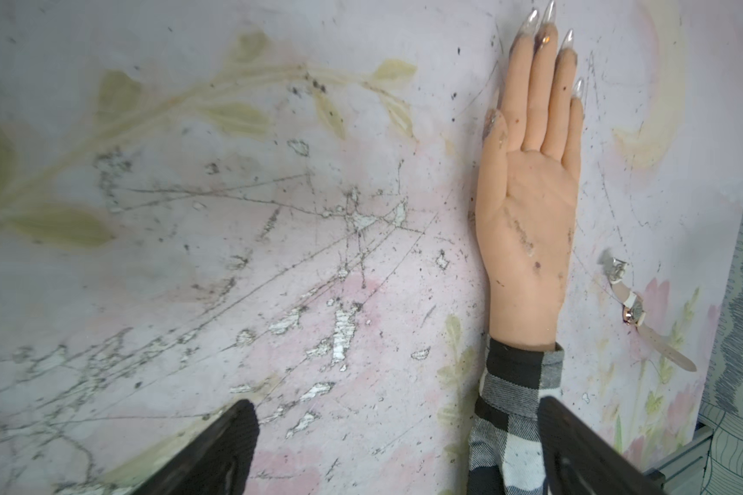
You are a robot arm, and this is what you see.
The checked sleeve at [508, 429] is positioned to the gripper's right.
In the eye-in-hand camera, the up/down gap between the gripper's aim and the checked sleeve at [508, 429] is 3.9in down.
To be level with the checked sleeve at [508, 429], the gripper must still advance 2.4in.
